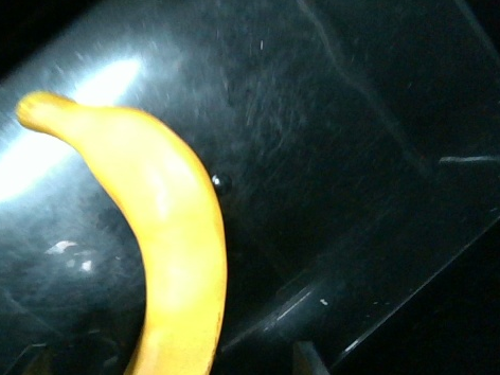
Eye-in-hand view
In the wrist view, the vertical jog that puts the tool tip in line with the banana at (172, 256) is 4.0 centimetres up.
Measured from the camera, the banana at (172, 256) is 15.6 centimetres away.
